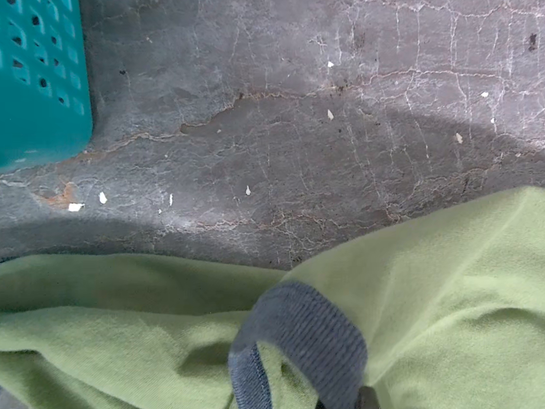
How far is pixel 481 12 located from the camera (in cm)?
16.5

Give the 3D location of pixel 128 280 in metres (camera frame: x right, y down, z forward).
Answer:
(-0.070, 0.037, 0.186)

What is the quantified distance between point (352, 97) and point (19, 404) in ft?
0.75

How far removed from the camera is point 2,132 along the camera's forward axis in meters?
0.13

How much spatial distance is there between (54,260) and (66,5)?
0.11 meters

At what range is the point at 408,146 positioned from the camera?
17.1 cm

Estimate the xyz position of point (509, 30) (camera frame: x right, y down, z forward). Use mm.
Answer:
(130, -91, 163)

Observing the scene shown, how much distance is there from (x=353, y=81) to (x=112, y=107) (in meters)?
0.12

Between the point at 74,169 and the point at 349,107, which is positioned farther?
the point at 74,169

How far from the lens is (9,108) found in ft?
0.44

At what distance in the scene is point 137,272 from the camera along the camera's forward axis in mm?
186

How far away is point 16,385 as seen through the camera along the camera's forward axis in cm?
16.5

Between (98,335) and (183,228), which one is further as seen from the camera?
(183,228)

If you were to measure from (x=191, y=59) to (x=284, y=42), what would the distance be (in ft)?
0.16

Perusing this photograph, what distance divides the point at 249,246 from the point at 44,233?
0.10 metres

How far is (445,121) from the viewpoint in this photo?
0.550 feet

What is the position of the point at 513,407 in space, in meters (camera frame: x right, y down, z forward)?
(0.120, 0.096, 0.136)

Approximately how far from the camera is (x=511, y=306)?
0.14m

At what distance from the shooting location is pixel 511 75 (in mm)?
162

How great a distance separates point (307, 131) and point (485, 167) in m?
0.10

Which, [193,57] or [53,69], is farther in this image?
[193,57]
